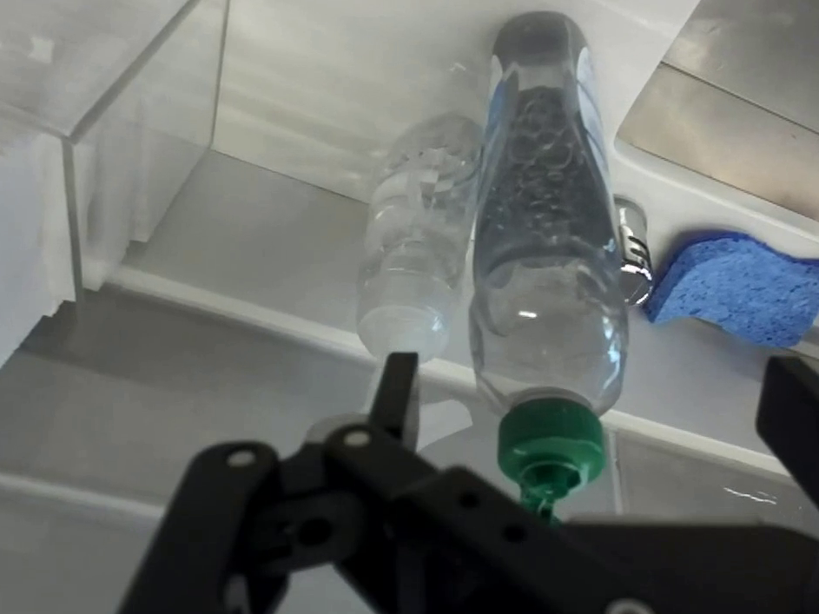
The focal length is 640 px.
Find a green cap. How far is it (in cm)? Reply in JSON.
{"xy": [549, 435], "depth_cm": 17.0}
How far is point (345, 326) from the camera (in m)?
0.326
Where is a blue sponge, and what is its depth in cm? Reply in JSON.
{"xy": [734, 283], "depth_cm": 39.8}
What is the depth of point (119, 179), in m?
0.251
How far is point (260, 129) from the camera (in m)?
0.359
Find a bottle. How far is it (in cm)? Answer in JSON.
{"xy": [549, 318], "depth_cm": 19.3}
